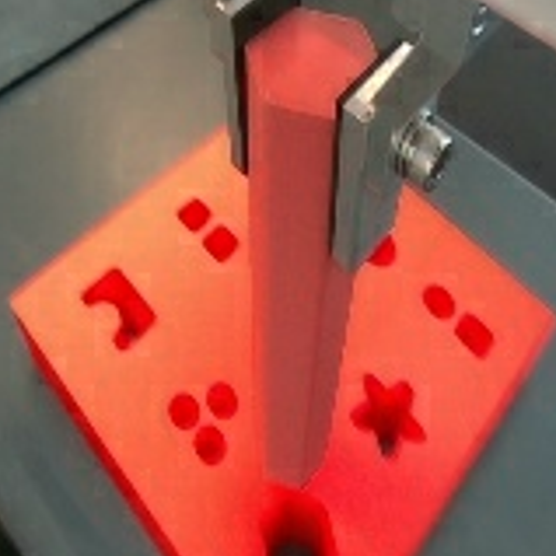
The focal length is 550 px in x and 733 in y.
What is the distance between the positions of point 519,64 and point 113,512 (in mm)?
370

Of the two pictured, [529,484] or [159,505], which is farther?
[529,484]

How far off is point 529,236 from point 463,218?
52 millimetres

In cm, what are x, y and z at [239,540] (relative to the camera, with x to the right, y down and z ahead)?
(-1.8, 9.2, 25.2)

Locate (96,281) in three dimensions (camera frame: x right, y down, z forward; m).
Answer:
(-0.106, 0.002, 0.319)

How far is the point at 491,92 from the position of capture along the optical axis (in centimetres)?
44.1

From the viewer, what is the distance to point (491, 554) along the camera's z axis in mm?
305

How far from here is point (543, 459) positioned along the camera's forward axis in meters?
0.335

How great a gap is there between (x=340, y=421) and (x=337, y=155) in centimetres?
18.2

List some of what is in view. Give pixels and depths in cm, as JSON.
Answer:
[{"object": "block", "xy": [159, 382], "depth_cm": 29.0}]

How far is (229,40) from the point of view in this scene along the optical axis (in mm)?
126

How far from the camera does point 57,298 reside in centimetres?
31.2

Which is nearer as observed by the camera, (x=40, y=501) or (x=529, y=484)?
(x=40, y=501)

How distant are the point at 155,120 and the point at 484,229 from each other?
0.277 meters

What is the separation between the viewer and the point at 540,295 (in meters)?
0.397

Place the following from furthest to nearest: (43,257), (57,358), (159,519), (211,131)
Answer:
(211,131) > (43,257) > (57,358) > (159,519)

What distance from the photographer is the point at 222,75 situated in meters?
0.499

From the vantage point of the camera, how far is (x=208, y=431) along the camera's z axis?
0.280 meters
